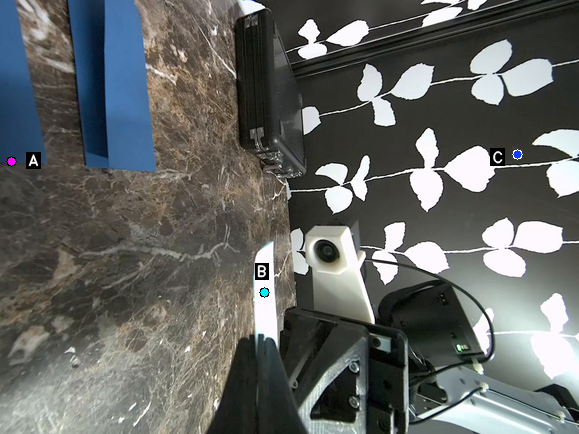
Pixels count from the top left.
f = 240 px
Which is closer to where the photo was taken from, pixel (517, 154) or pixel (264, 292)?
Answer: The closer one is pixel (264, 292).
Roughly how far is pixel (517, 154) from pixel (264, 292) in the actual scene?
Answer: It's about 800 mm.
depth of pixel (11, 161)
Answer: 99 mm.
